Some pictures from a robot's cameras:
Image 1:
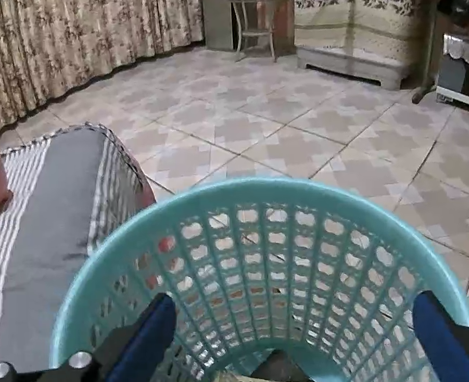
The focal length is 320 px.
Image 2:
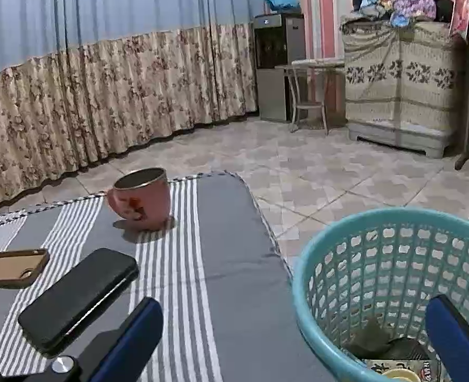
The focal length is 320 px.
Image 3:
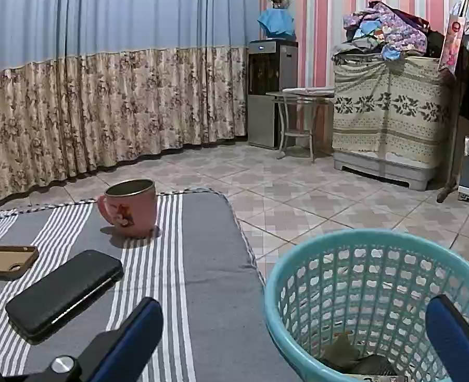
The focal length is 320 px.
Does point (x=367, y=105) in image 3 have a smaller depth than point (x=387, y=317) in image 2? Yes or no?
no
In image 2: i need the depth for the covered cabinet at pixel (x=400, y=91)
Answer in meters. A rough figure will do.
~1.7 m
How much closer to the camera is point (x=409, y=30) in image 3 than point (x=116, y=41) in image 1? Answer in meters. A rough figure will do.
0.6 m
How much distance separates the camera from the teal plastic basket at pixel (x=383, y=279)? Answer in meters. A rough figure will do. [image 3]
~0.4 m
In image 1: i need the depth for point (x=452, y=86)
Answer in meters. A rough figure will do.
~1.4 m
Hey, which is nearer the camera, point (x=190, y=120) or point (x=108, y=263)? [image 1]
point (x=108, y=263)
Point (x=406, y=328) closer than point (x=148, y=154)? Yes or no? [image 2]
yes
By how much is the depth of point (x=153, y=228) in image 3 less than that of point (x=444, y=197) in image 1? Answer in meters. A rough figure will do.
0.4 m
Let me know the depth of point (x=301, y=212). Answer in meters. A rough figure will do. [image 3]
~1.6 m
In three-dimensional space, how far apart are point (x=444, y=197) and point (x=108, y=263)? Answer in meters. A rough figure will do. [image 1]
~1.0 m
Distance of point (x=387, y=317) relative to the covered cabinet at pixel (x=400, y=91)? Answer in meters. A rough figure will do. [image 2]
~1.8 m
